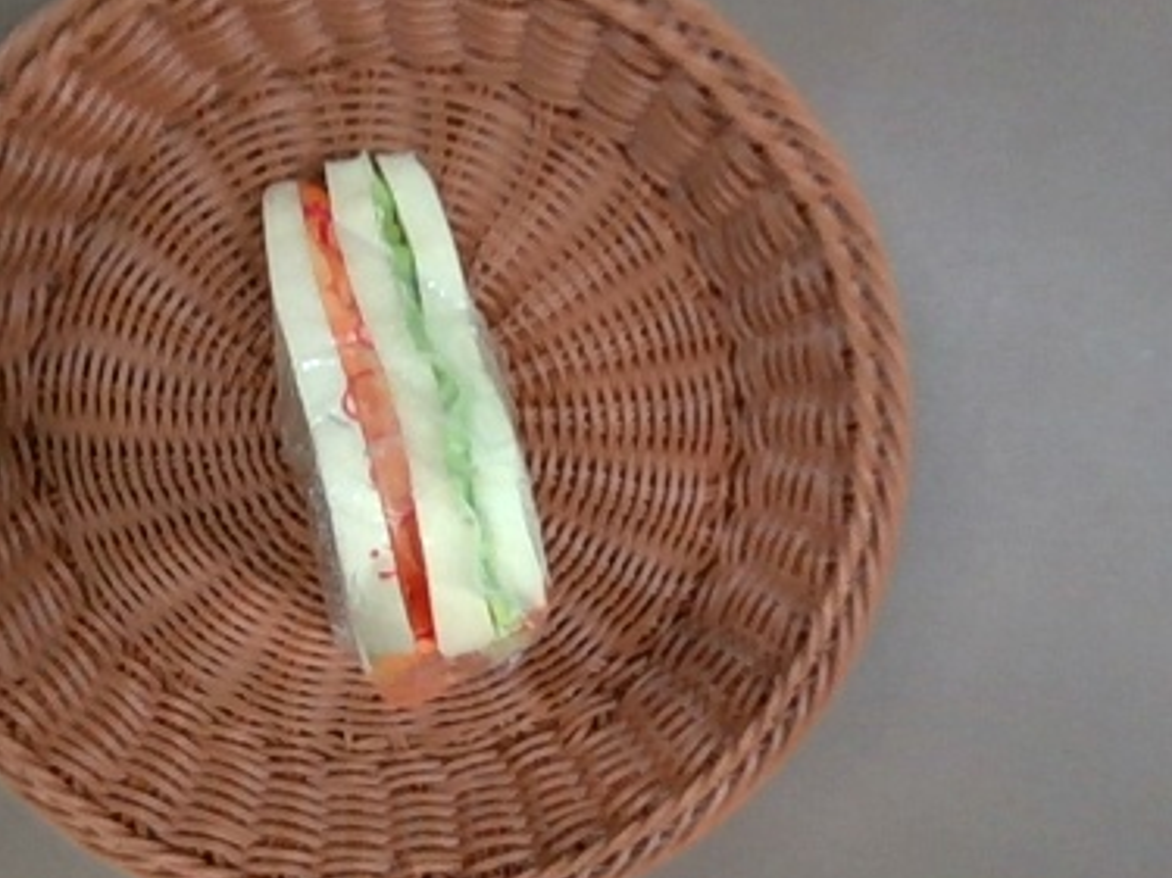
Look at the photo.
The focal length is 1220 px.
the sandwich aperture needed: 4.9 centimetres.
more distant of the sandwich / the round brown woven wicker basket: The round brown woven wicker basket.
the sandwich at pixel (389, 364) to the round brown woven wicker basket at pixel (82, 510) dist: 13.8 centimetres.
